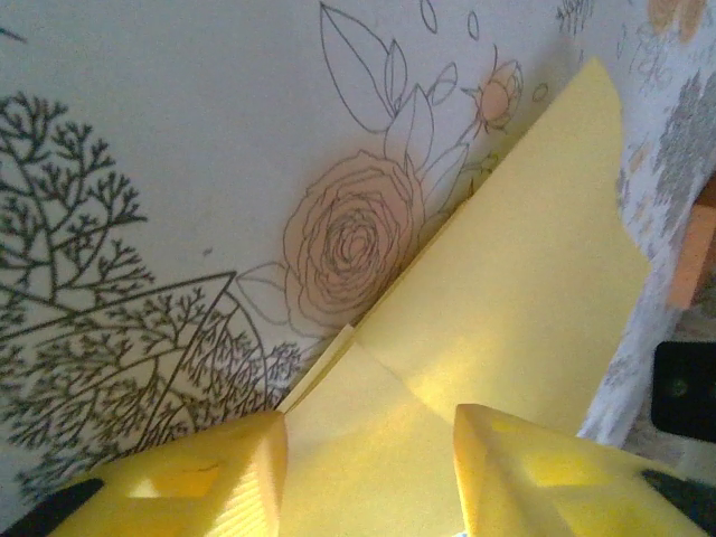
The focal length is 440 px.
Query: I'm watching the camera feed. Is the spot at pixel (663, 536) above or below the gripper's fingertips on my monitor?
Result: below
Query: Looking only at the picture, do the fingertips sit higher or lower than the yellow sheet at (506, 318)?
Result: lower
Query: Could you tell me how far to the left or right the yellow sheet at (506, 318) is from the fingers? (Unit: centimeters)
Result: right: 4.4 cm
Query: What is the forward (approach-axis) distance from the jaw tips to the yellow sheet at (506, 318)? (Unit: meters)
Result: 0.048 m
